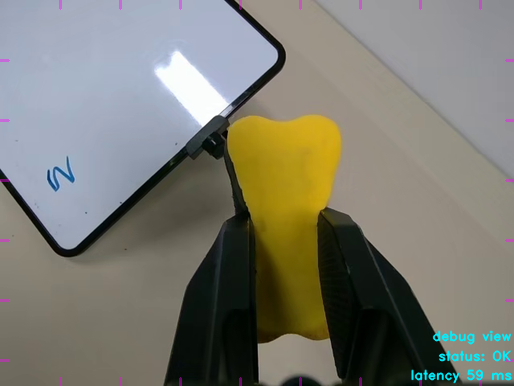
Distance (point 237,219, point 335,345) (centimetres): 4.1
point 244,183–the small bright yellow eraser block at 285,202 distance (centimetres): 1.3
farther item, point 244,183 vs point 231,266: point 244,183
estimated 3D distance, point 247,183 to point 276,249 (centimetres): 2.2
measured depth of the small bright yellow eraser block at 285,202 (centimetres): 9.5
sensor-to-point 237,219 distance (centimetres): 9.2
